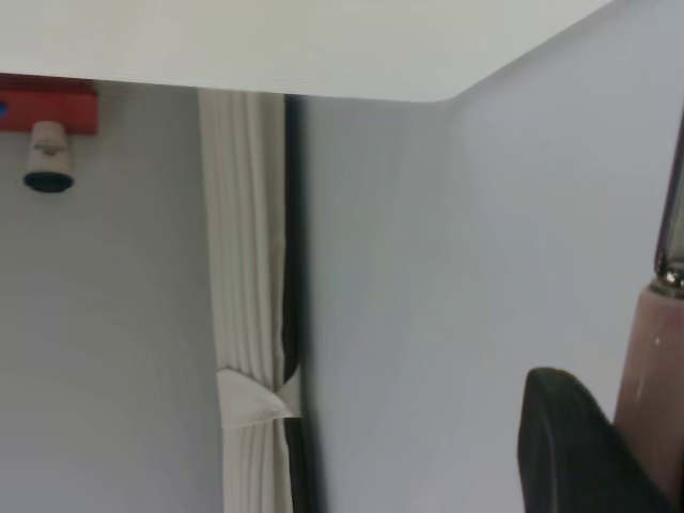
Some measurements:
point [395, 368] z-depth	88cm
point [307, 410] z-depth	122cm
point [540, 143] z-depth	59cm
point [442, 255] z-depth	75cm
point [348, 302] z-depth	102cm
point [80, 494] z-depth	128cm
